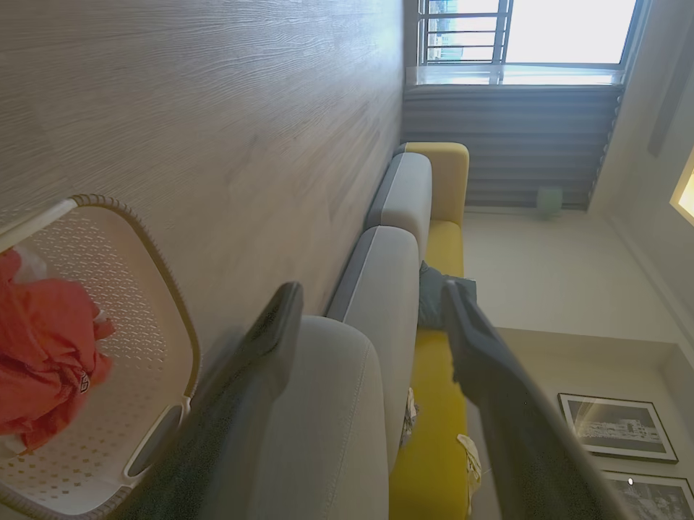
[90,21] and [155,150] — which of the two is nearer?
[90,21]

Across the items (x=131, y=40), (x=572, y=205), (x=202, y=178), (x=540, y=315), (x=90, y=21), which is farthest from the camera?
(x=572, y=205)

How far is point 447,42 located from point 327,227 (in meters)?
2.657

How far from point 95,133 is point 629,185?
4042 mm

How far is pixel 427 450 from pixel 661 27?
3.550 meters

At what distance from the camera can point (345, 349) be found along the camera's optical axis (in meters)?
0.739

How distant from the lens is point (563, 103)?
2981 mm

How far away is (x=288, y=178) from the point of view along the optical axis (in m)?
1.078

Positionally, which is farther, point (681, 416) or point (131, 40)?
point (681, 416)

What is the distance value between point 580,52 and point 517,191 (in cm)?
134.3

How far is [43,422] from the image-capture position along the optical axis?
1.290 feet

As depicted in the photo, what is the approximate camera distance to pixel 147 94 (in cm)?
56.4

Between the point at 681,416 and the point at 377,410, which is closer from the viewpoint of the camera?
the point at 377,410

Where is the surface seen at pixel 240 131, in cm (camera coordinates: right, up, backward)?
(-23.9, 29.1, -81.2)

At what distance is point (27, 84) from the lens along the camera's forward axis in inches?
15.89

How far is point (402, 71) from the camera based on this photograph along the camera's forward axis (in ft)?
10.072

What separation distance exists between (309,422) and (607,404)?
2.513m

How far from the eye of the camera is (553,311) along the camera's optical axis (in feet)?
8.036

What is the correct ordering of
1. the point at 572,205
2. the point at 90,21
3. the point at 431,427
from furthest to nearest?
the point at 572,205 → the point at 431,427 → the point at 90,21

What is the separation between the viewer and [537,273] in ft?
9.166

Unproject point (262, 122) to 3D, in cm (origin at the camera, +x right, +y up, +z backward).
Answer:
(-21.3, 34.7, -90.1)

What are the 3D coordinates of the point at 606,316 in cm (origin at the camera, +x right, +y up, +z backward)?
(187.5, -41.6, -238.2)

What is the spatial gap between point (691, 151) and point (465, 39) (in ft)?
6.719
